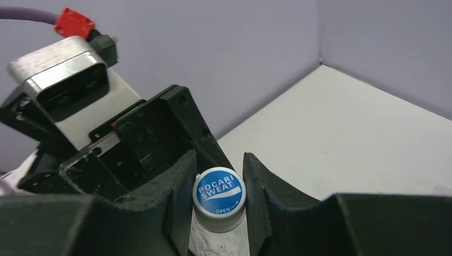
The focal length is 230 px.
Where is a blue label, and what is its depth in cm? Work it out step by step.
Location: (218, 189)
Endpoints: (196, 192), (242, 192)
Size in the image = 242 - 196 = 46 px
Real size ≈ 2.4 cm
Depth = focal length * real size / size in the image = 230 * 2.4 / 46 = 12.0 cm
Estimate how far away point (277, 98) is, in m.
0.859
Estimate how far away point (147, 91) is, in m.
0.617
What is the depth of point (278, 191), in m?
0.084
